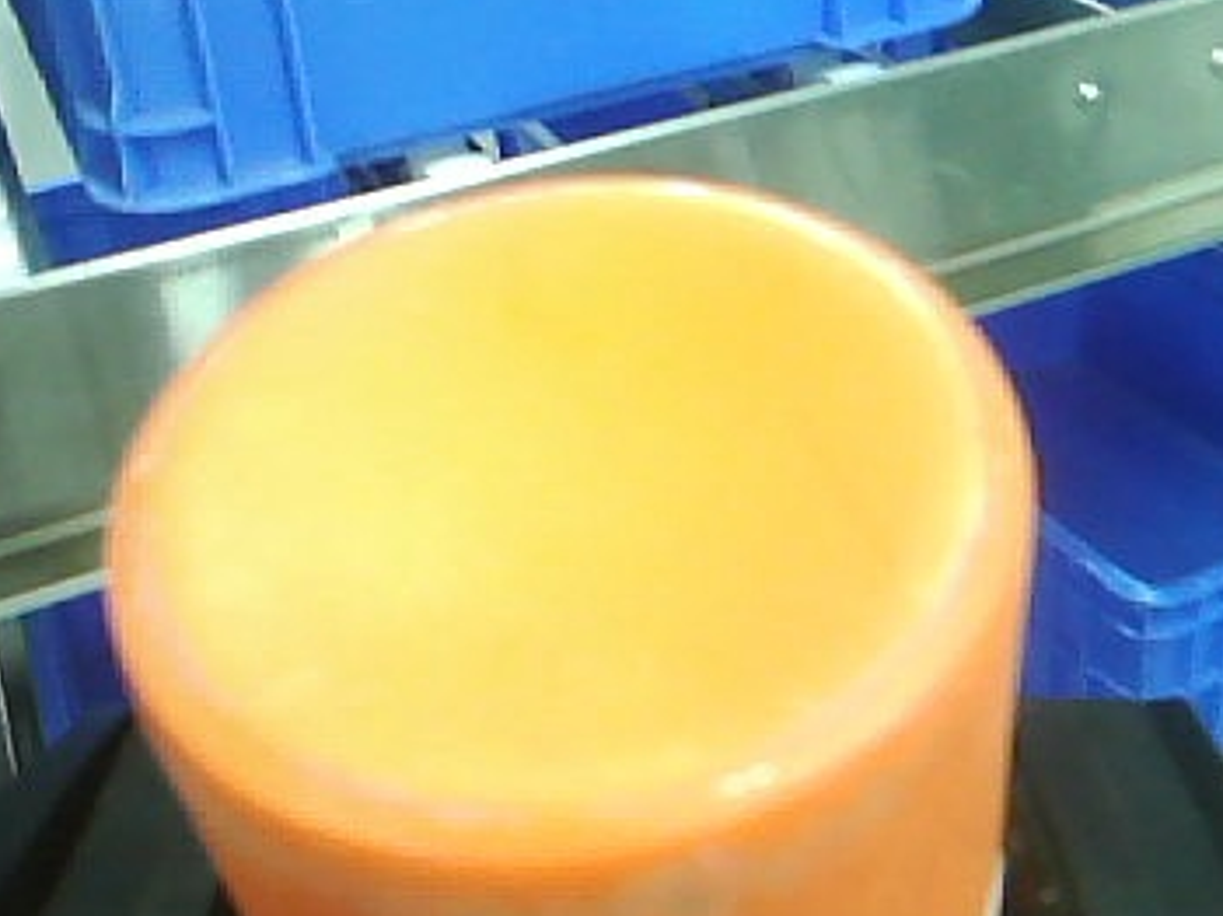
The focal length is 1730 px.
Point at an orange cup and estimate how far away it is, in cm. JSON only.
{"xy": [571, 554], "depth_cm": 8.2}
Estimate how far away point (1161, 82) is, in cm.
57.8
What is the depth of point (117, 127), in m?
0.535
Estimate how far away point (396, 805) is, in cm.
7.3
